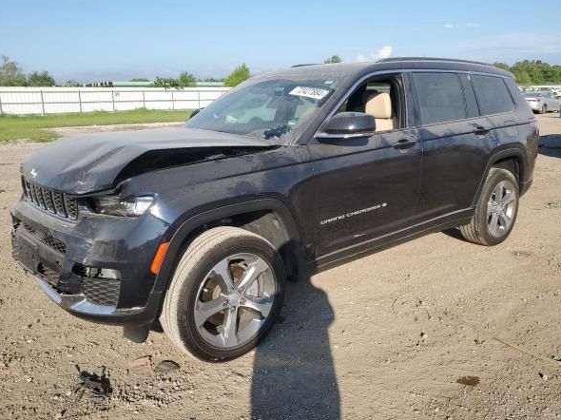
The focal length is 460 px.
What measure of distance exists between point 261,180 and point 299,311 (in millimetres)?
1238

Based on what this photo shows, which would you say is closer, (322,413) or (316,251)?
(322,413)

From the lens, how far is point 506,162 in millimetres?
5075

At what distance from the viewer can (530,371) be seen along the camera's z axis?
9.59ft

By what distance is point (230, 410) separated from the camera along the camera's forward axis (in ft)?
8.33

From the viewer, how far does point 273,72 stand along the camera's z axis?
4.49m

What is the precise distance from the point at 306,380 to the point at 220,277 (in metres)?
0.82

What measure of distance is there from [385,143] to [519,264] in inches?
82.8

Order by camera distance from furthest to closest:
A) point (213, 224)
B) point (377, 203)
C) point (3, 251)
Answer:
point (3, 251), point (377, 203), point (213, 224)

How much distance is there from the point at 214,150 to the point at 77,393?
164cm

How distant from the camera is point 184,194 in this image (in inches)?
104

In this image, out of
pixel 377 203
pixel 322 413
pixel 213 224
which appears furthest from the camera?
pixel 377 203

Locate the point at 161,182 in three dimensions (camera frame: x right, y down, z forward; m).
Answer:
(-0.68, -0.15, 2.61)

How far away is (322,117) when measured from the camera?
3.37 m

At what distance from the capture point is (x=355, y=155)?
3.50 meters

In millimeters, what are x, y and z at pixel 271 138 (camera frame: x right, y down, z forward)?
(-66, -522, 3337)

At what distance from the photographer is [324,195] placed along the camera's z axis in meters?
3.32

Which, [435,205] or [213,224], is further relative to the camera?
[435,205]

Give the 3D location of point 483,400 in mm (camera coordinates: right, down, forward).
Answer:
(1163, 1092, 2650)

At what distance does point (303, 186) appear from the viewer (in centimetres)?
319

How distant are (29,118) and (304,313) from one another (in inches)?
1179

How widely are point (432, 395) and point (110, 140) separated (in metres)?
2.61

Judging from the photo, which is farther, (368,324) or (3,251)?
(3,251)
